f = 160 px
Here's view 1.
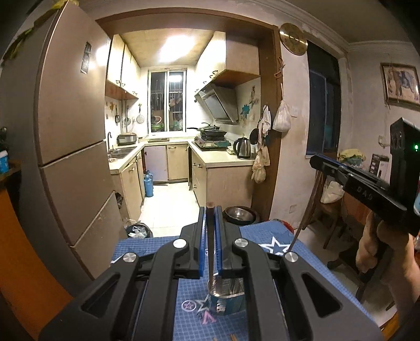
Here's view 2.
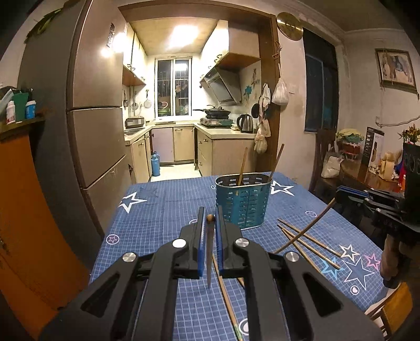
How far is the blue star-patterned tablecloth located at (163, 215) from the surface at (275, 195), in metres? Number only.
0.42
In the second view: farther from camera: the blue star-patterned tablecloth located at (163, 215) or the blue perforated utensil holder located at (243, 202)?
blue star-patterned tablecloth
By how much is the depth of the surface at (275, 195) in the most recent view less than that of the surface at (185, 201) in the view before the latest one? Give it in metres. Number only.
1.82
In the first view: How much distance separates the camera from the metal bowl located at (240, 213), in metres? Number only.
1.62
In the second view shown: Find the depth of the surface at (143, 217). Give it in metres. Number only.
0.47
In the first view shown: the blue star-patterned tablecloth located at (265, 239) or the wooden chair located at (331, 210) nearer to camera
blue star-patterned tablecloth
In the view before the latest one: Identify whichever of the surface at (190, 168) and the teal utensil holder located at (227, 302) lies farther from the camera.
surface at (190, 168)
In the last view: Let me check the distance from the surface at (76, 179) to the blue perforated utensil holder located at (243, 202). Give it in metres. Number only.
0.70
